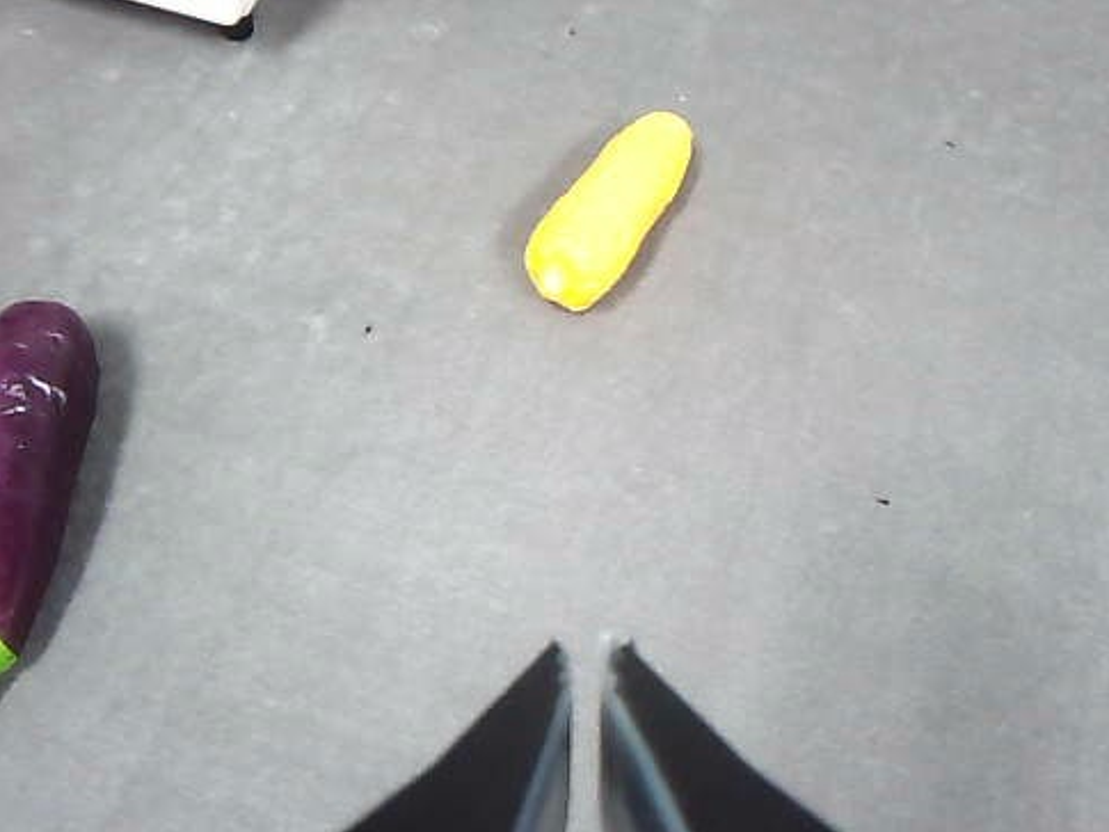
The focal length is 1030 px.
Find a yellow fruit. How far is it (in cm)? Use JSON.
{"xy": [609, 206], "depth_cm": 47.7}
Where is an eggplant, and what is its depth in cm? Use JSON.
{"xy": [17, 492], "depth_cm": 37.2}
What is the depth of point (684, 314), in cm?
50.3
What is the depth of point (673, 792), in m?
0.090
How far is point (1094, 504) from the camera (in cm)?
48.1
